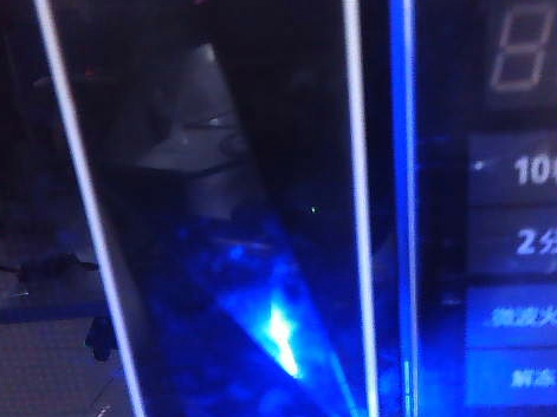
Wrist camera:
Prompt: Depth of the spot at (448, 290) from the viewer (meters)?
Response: The spot at (448, 290) is at a depth of 0.107 m.

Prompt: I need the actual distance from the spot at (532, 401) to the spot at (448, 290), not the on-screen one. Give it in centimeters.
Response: The segment joining the spot at (532, 401) and the spot at (448, 290) has a length of 3.1 cm.

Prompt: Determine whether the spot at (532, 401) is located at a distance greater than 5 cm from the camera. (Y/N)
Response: Y

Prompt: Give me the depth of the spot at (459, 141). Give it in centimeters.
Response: From the lens, the spot at (459, 141) is about 9.5 cm away.

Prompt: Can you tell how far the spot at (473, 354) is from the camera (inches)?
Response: The estimated depth of the spot at (473, 354) from the camera is 4.4 in.

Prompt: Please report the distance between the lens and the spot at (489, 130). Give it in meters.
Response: The camera is separated from the spot at (489, 130) by 0.093 m.

